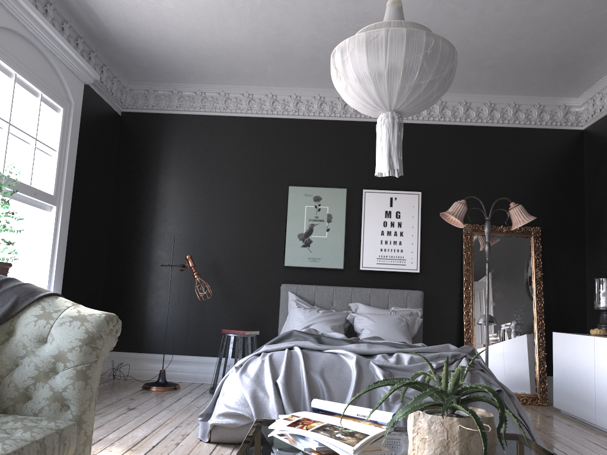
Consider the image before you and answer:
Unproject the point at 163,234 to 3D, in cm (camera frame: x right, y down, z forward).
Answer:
(-184, -4, 691)

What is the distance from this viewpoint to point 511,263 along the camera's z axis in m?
6.66

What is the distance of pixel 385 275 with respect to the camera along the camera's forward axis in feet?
22.2

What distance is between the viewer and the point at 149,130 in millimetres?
7102

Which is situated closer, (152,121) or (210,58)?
(210,58)

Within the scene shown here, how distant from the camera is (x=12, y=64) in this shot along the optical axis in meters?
4.48

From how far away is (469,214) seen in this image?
22.4 feet

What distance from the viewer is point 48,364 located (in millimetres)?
2654

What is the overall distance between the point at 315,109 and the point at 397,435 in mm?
5584

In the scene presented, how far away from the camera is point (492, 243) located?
673 cm

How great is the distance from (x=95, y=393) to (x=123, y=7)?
4.10m

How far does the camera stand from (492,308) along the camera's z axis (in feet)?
21.5

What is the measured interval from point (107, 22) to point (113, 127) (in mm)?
1624

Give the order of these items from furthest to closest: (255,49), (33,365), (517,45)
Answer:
(255,49) > (517,45) > (33,365)

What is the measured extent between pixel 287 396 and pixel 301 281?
10.1 feet

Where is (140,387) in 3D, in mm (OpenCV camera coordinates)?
(-1883, 1728, 6061)

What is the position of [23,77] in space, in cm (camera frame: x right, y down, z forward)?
(-248, -142, 465)

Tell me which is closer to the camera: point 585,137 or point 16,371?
point 16,371

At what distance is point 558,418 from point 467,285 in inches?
70.7

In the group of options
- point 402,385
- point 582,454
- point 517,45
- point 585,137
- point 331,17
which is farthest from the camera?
point 585,137

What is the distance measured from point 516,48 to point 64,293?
18.4 ft

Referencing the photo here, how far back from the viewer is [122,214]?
6963 mm

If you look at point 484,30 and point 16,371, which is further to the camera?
point 484,30
